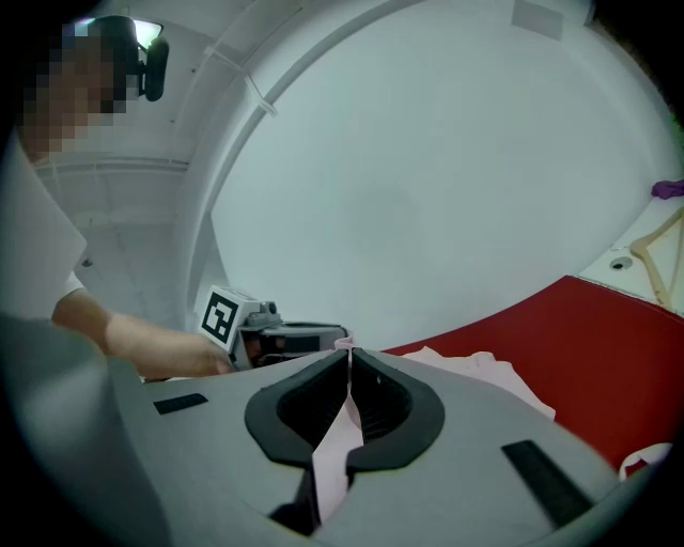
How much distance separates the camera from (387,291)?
1.632ft

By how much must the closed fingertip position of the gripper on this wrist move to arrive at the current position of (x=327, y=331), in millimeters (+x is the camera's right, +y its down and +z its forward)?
(-18, 19, 78)

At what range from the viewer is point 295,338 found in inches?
6.83

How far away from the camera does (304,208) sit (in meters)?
0.605

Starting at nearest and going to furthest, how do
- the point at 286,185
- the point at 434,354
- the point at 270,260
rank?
the point at 434,354, the point at 286,185, the point at 270,260

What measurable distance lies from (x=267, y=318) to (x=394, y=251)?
1.261 feet

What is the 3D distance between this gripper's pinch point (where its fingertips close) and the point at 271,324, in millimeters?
138

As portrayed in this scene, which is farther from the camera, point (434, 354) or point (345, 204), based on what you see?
point (345, 204)

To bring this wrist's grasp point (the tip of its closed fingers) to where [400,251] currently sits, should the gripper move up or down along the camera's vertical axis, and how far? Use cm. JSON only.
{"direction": "up", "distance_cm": 11.2}

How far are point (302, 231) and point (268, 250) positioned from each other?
10.06 inches

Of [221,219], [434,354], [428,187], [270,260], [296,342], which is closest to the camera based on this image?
[296,342]

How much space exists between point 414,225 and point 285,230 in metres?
0.523

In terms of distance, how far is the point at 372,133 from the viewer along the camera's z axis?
0.429 m

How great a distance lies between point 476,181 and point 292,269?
2.376ft

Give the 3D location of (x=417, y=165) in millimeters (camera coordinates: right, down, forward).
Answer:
(195, -305, 392)

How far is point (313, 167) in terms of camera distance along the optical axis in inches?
21.83

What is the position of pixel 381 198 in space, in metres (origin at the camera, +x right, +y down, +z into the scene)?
(0.097, -0.223, 0.460)

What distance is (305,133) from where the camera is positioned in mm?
548

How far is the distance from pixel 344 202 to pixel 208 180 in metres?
1.313

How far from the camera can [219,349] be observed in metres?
0.165

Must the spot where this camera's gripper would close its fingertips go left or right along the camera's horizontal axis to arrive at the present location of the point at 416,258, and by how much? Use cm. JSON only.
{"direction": "right", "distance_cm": 19.9}

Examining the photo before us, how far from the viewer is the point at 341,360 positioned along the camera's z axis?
0.094 m

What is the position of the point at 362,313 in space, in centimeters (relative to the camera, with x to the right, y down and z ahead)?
(4.9, 14.7, 55.2)

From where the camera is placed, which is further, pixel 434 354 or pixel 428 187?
pixel 428 187

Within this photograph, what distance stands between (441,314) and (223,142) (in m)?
1.622

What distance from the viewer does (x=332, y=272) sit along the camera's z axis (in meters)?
0.585

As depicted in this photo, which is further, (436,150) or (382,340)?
(382,340)
